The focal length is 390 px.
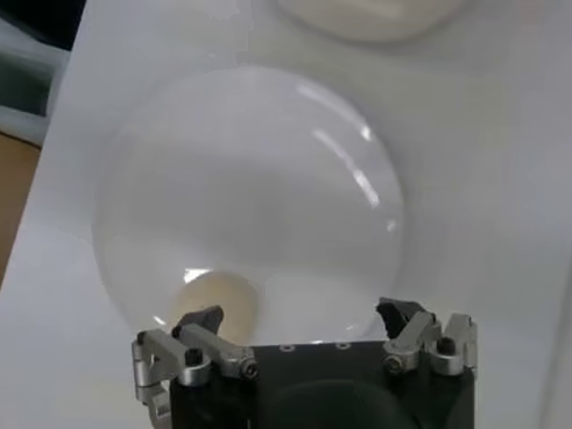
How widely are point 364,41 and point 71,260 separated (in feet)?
1.27

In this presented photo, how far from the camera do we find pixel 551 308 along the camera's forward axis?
1.409 ft

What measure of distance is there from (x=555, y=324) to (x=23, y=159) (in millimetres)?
1285

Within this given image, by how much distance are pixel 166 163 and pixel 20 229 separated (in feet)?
0.53

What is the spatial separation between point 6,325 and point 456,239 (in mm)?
479

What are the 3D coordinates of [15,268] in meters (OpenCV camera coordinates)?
(-0.273, 0.055, 0.380)

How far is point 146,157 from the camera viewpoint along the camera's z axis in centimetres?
38.8

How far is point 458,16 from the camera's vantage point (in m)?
0.44

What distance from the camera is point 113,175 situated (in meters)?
0.39

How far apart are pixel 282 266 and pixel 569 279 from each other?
1.070ft

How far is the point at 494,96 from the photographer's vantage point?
43.9cm

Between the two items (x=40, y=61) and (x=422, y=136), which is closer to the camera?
(x=422, y=136)

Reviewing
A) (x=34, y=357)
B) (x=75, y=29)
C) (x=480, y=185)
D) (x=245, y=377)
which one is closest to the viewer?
(x=245, y=377)

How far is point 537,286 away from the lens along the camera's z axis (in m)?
0.43

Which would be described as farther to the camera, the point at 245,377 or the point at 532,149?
the point at 532,149

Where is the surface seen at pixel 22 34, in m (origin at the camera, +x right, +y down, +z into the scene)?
(-0.597, -0.407, 0.862)

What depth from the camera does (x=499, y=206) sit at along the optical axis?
0.43 m

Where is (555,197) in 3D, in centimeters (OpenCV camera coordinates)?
(30.7, -1.9, 43.7)

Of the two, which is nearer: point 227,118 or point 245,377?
point 245,377

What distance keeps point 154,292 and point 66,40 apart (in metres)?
0.76

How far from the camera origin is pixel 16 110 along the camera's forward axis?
34.48 inches

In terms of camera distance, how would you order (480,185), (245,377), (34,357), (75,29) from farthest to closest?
(75,29) → (480,185) → (34,357) → (245,377)

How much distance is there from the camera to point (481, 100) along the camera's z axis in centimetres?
43.7
